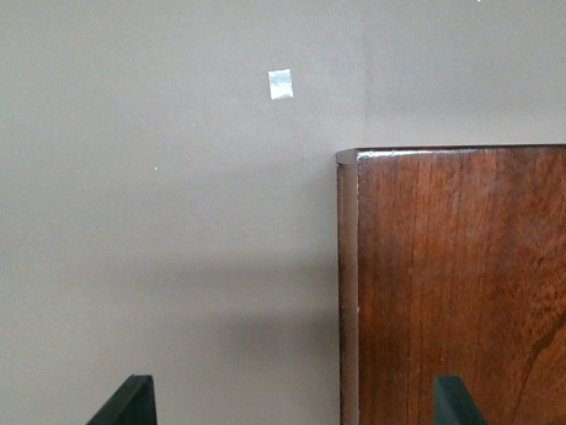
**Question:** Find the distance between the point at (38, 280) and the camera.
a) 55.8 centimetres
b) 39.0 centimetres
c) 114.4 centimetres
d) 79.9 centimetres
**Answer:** a

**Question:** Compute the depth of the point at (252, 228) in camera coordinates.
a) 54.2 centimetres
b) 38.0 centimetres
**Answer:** a

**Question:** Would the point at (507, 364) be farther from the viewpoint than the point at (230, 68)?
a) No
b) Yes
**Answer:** a

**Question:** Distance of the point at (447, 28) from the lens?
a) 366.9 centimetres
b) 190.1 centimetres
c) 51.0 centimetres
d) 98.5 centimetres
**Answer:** c

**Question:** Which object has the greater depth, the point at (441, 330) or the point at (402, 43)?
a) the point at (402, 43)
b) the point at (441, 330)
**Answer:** a

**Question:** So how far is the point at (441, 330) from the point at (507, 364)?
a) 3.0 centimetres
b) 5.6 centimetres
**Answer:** b

